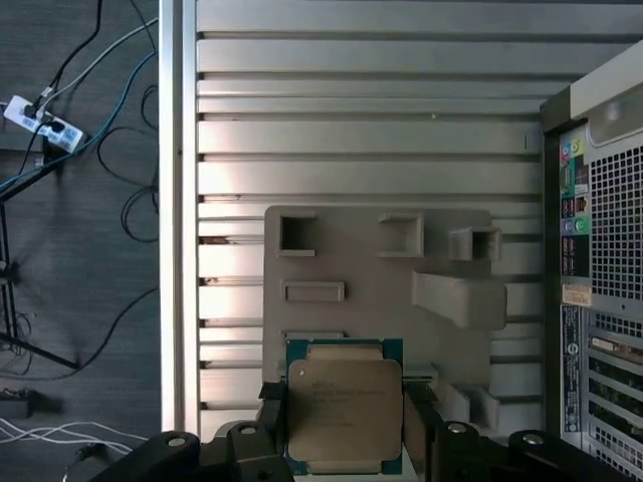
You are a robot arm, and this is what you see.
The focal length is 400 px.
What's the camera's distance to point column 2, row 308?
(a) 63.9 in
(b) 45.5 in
b
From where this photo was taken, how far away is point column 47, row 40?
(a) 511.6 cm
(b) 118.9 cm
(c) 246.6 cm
b
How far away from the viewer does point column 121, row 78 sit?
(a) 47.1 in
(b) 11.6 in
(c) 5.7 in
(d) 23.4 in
a
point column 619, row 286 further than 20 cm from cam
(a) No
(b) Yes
b
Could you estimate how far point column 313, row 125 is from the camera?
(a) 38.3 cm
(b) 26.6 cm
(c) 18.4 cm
a
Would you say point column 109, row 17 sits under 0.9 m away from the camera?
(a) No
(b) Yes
a
